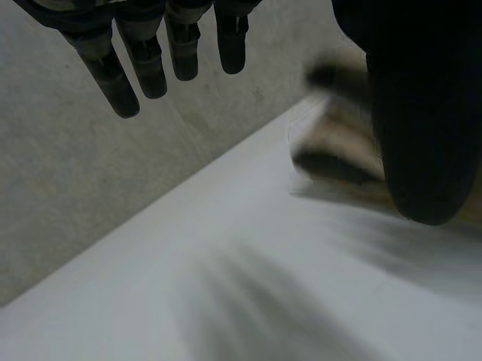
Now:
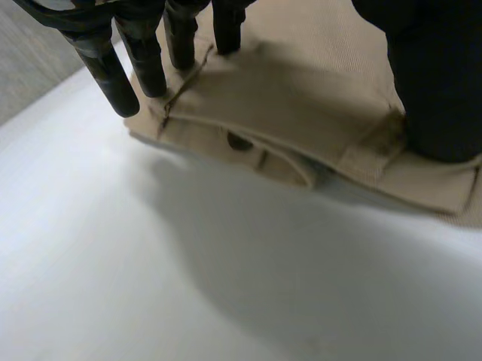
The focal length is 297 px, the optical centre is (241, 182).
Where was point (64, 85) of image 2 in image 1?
[212, 166]
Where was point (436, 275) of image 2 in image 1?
out of view
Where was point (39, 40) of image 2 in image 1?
[199, 135]
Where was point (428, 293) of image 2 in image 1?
out of view
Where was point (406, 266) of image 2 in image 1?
out of view
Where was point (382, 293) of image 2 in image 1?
out of view
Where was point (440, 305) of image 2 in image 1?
out of view
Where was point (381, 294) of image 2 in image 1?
out of view
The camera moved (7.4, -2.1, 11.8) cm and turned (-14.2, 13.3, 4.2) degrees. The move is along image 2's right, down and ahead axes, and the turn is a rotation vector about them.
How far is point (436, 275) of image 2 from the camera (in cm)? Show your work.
Same point in image 1: out of view, so can't triangulate
Depth by eye ≈ 19.1 cm
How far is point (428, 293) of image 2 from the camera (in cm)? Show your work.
Same point in image 1: out of view, so can't triangulate
Depth by eye ≈ 18.5 cm
